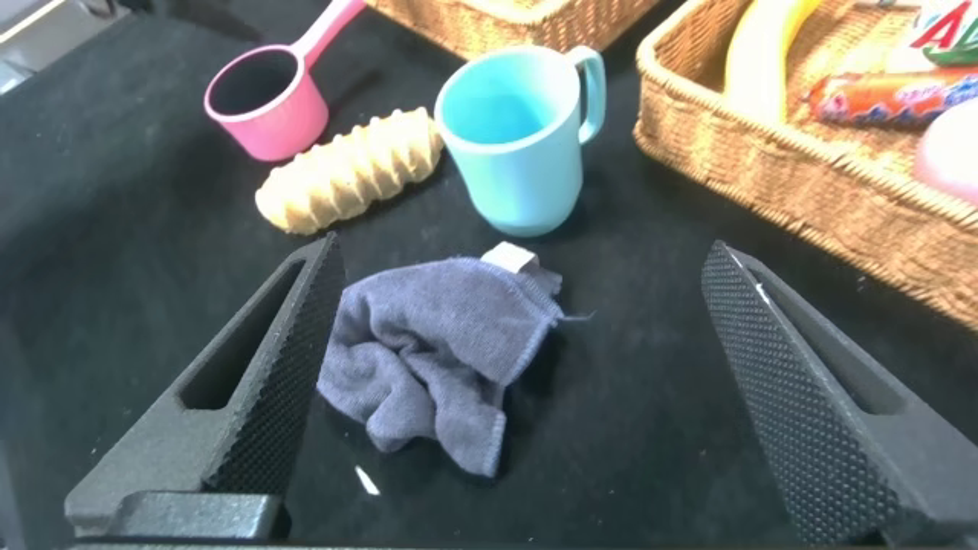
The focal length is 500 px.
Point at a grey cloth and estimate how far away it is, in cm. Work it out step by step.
Pixel: (443, 326)
Edge pixels: (415, 435), (465, 259)
Size in the image = √((465 - 415)² + (435 - 259)²) = 183 px
Physical size ≈ 9.7 cm
Distance = focal length · physical size / size in the image = 500 · 9.7 / 183 = 26.5 cm
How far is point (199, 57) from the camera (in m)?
0.55
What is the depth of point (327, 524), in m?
0.27
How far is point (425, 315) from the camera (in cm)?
25.7
